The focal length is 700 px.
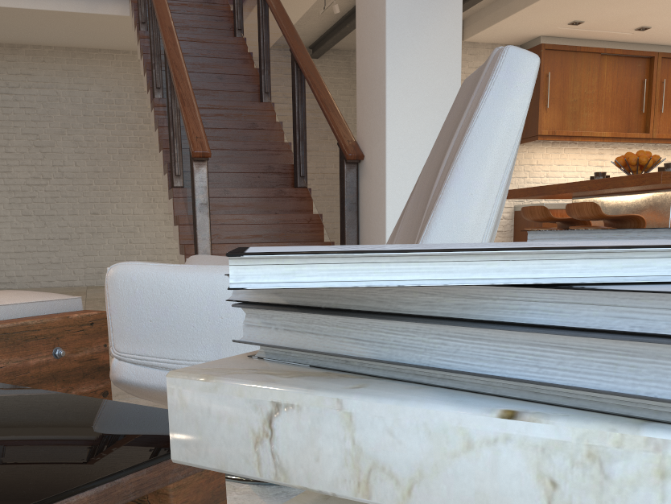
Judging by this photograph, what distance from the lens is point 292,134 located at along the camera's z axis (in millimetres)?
5482

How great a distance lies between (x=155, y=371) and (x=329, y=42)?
8.24 metres

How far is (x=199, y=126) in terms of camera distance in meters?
4.14

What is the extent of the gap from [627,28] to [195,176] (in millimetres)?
6414

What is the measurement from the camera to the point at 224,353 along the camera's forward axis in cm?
137

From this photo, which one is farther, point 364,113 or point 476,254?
point 364,113

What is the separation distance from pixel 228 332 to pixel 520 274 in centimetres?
111

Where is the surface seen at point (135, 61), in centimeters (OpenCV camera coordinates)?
(-248, -232, 916)

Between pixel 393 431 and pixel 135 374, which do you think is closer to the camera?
pixel 393 431

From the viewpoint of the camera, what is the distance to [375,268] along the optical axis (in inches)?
12.3

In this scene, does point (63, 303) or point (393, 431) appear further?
point (63, 303)

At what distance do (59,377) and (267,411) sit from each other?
1.87 m

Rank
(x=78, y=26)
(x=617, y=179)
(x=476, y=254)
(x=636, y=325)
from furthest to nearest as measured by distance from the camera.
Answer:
(x=78, y=26) → (x=617, y=179) → (x=476, y=254) → (x=636, y=325)

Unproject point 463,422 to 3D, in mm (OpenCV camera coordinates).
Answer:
(59, 77, 313)

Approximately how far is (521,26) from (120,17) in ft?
14.2

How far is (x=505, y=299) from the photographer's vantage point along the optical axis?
329 millimetres

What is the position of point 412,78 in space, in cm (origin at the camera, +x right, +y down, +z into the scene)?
(41, -91, 399)

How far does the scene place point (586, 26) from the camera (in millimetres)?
8390

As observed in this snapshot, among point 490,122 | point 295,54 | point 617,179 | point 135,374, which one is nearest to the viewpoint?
point 135,374

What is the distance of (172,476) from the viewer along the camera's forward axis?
29.7 inches

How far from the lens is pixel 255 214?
4835mm

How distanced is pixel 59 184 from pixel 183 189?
190 inches

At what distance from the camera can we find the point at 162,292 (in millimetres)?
1360
